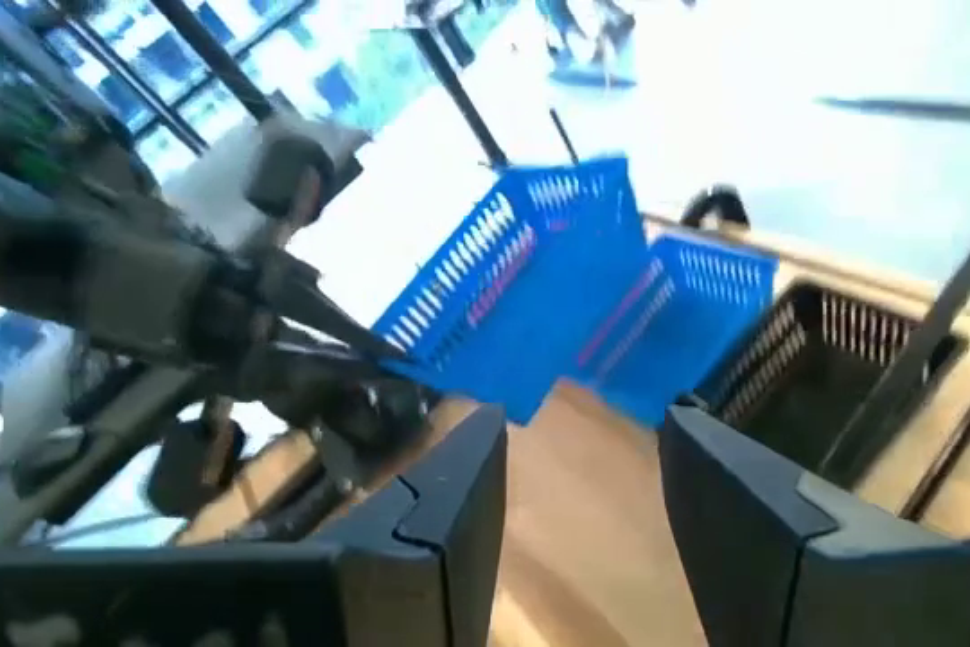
(1) From the viewpoint of someone looking back toward the camera, is the black basket there on their right or left?
[1] right [2] left
Solution: [2]
(2) Does the black basket there lie within pixel columns 0 to width / 2?
[1] yes [2] no
Solution: [2]
